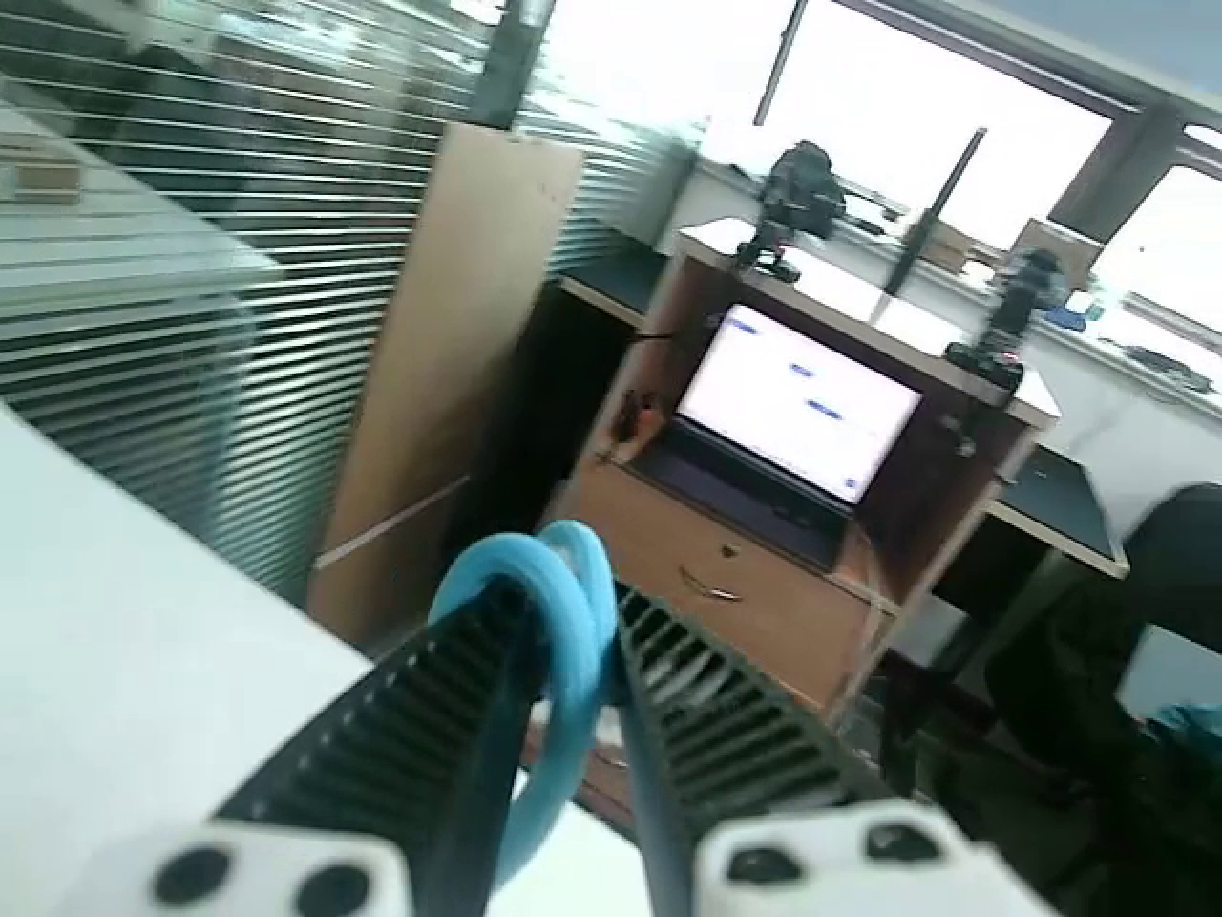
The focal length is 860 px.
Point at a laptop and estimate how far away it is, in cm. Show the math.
Location: (778, 438)
Opposite edges: (688, 388), (870, 482)
Apparent size = √((870 - 688)² + (482 - 388)²) = 205 px
Actual size ≈ 33.7 cm
Distance from the camera = focal length · actual size / apparent size = 860 · 33.7 / 205 = 141.4 cm
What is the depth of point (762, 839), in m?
0.08
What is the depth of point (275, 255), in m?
1.00
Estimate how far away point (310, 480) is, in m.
1.26
